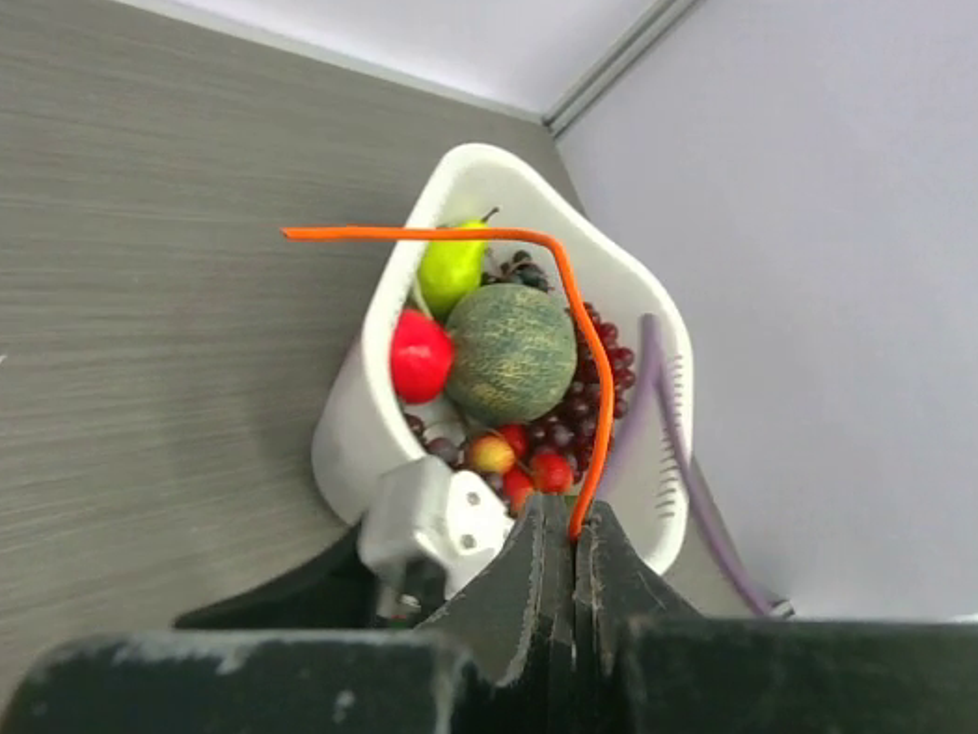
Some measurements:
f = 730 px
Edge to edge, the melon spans 101 mm.
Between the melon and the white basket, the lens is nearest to the white basket.
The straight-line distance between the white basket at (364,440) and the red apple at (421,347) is 126 mm.
